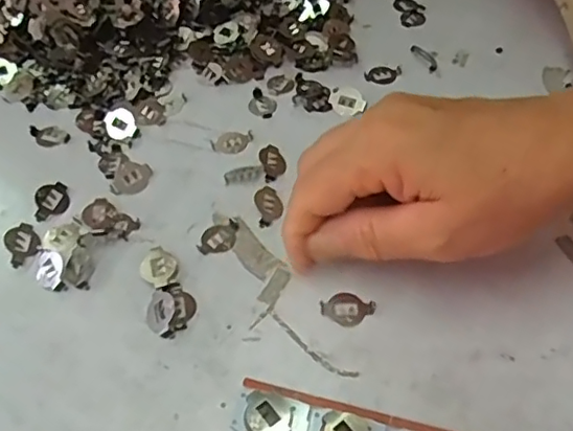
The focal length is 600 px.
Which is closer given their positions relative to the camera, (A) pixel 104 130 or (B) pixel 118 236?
(B) pixel 118 236

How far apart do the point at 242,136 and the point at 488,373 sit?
174mm

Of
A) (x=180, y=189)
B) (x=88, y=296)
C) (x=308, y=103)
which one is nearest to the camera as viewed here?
(x=88, y=296)

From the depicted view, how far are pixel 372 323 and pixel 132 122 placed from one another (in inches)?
6.78

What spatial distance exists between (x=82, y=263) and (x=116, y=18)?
0.567ft

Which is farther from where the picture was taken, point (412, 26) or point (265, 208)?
point (412, 26)

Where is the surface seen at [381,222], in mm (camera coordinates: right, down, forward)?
(38, 3, 239)

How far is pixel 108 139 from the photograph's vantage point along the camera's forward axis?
0.327 m

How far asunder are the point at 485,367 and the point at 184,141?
0.628 feet

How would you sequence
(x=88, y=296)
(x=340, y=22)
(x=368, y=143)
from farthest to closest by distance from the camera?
(x=340, y=22) → (x=88, y=296) → (x=368, y=143)

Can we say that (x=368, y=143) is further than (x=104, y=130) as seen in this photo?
No

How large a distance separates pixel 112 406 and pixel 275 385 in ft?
0.216

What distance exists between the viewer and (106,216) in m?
0.294

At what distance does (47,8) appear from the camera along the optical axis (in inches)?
14.57

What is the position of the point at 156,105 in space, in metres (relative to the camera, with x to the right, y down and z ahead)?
(-0.075, -0.064, 0.345)

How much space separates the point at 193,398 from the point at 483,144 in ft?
0.491

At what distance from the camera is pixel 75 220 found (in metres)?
0.294

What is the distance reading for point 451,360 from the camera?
9.90 inches

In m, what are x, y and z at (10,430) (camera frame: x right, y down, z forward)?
(-0.108, 0.084, 0.234)

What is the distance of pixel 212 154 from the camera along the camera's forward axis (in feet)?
1.058

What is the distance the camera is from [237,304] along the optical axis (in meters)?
0.267

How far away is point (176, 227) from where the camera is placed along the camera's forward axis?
29.4 cm

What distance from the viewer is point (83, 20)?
37.1 cm
